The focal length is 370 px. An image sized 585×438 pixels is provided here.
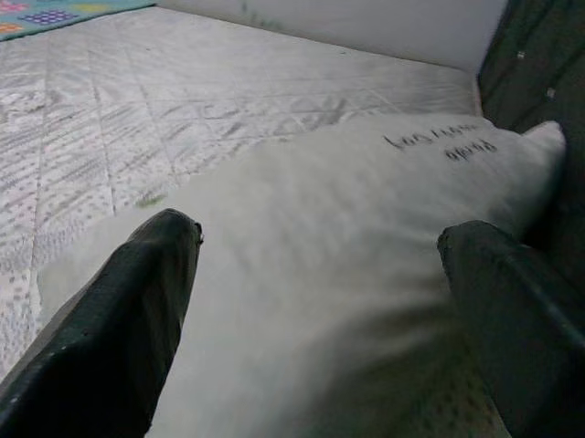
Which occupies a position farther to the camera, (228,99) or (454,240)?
(228,99)

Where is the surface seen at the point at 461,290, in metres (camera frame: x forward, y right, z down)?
(0.095, 0.043, 0.019)

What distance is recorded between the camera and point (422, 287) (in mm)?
260

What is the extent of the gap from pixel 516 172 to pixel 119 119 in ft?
2.15

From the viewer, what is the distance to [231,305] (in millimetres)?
233

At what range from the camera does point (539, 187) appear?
381 mm

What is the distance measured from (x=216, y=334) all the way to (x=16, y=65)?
0.96m

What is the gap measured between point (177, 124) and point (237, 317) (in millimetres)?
566

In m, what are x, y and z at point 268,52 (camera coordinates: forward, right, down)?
(1.091, -0.070, -0.478)

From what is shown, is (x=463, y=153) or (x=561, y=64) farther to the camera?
(x=561, y=64)

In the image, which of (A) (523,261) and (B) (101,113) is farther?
(B) (101,113)

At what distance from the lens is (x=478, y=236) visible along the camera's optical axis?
0.09m

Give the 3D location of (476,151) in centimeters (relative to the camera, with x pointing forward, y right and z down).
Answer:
(37.4, 18.5, -6.5)

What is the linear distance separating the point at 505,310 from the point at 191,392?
17.1 centimetres

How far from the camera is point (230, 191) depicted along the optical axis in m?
0.32

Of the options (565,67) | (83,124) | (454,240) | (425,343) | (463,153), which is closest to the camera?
(454,240)

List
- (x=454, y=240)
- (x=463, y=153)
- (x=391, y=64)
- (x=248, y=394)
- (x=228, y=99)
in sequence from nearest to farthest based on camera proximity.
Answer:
1. (x=454, y=240)
2. (x=248, y=394)
3. (x=463, y=153)
4. (x=228, y=99)
5. (x=391, y=64)

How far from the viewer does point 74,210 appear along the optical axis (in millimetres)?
500

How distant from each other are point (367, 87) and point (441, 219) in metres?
0.73

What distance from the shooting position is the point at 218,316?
0.23 metres

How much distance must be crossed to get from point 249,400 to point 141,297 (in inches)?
6.12

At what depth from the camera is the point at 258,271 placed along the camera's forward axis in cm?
25.3

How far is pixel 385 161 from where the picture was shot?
356 mm
